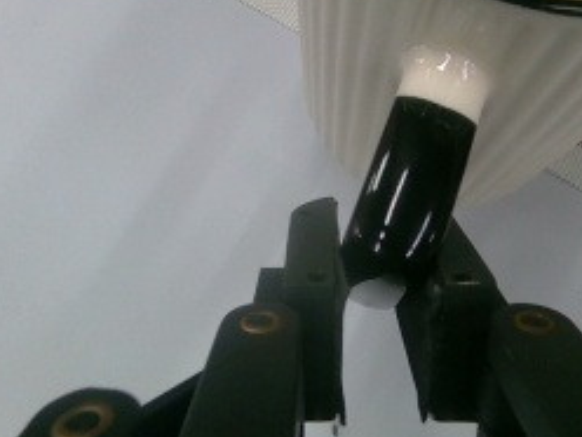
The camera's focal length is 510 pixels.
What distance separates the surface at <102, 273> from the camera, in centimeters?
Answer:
19.9 cm
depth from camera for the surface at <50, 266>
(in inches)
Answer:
7.9 in
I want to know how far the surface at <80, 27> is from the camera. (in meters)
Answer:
0.222 m
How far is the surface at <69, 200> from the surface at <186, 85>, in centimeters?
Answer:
6.6 cm
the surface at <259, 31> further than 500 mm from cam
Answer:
no
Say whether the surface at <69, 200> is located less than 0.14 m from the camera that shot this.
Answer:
no
